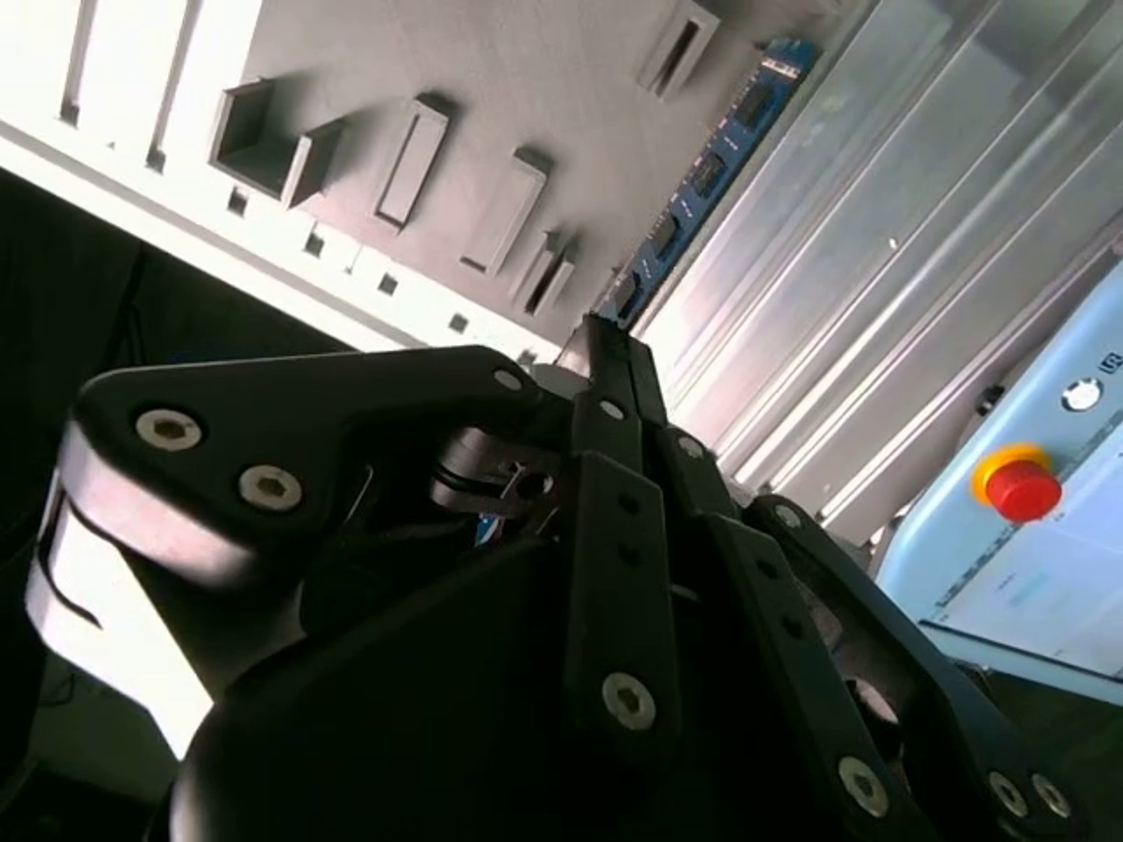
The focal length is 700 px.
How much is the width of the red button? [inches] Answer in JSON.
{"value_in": 1.2}
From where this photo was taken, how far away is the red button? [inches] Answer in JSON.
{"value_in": 12.6}
